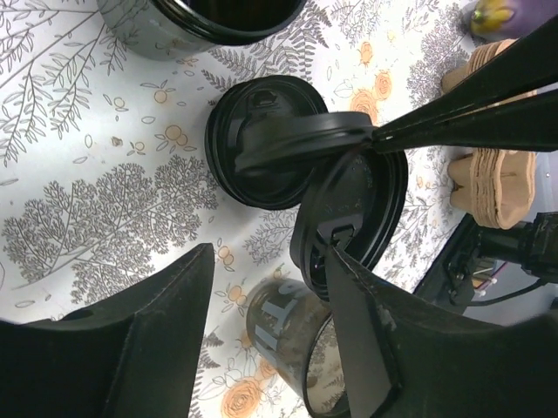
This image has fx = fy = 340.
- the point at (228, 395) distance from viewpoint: 284 mm
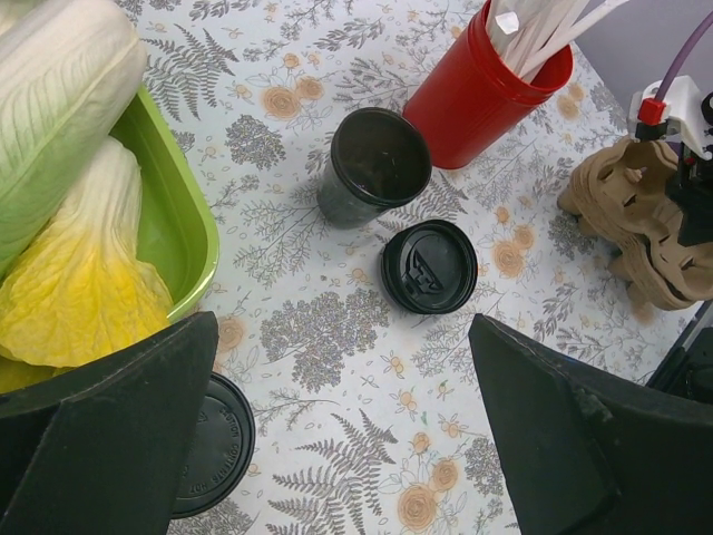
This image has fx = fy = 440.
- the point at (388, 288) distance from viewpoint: 433 mm
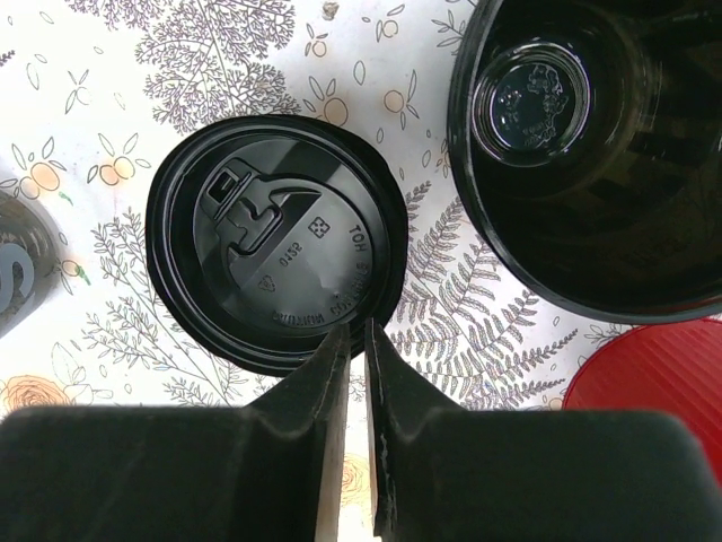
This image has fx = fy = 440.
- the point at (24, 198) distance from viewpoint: 198 mm
